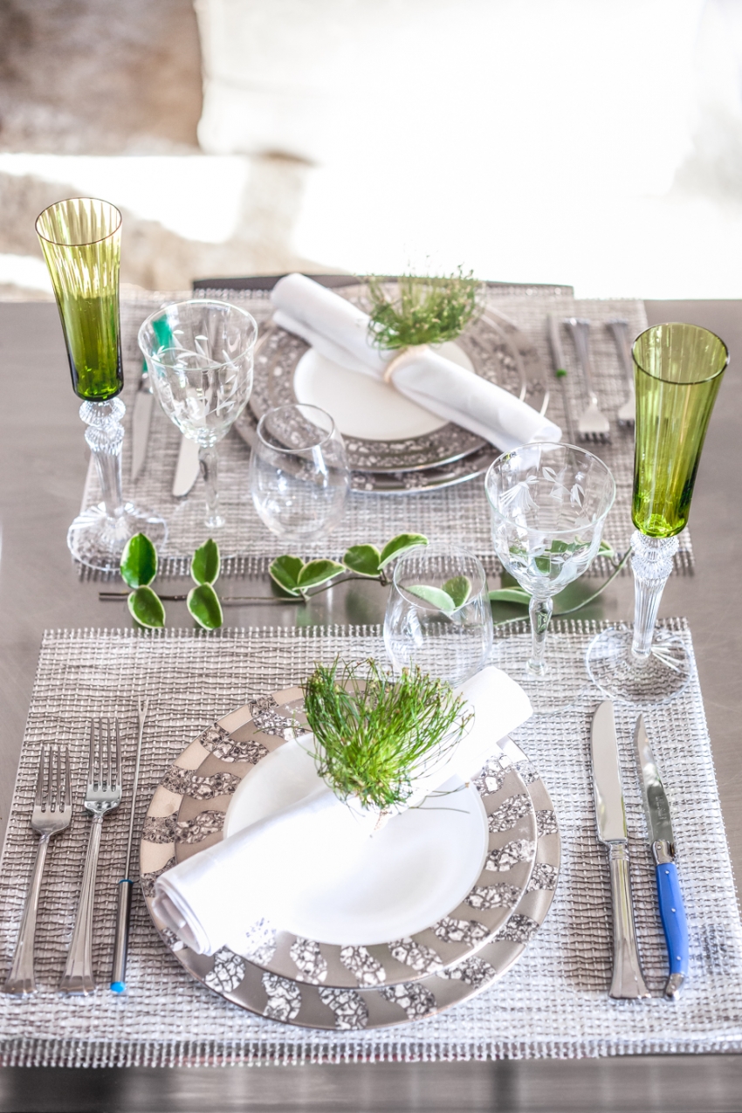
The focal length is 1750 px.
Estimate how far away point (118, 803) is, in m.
1.30
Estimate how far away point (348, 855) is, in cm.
123.9
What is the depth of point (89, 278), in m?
1.42
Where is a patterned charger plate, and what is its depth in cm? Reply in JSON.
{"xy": [405, 994], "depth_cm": 117.0}
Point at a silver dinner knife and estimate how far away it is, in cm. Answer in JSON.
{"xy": [615, 853], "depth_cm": 126.8}
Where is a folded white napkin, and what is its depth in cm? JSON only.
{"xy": [317, 833], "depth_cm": 121.2}
